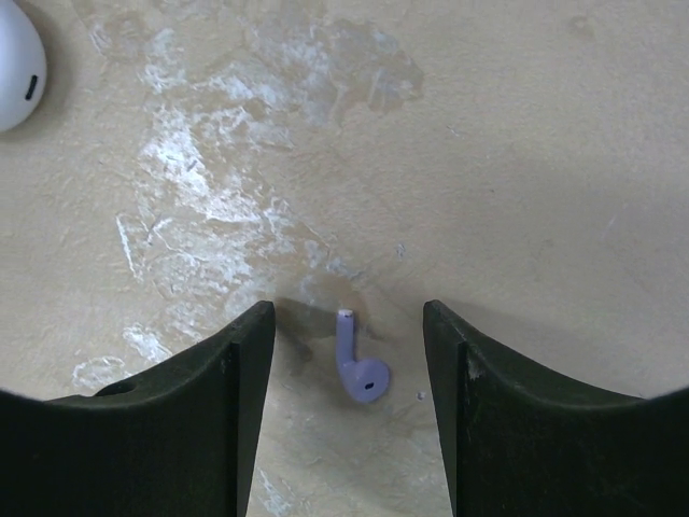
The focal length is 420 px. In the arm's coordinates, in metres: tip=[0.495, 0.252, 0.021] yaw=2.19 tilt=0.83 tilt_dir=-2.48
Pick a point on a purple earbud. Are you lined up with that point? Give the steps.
Purple earbud: at (364, 377)
Spot straight below the gripper: (349, 306)
Offset right in the image ≈ 0.006 m
Offset up in the image ≈ -0.026 m
Image right, in the arm's axes = (cos(yaw), sin(yaw)) = (cos(2.19), sin(2.19)) = (-0.580, 0.814)
Image up, in the arm's axes = (-sin(yaw), cos(yaw)) = (-0.814, -0.580)
Move = offset right · image right + offset up · image up = 0.006 · (-0.580, 0.814) + (-0.026) · (-0.814, -0.580) = (0.018, 0.020) m
New position = tip + move = (0.495, 0.252) + (0.018, 0.020) = (0.513, 0.272) m
Length of the move = √(0.018² + 0.020²) = 0.027 m
Lined up (within 0.02 m)? 0.027 ≥ 0.02, so no
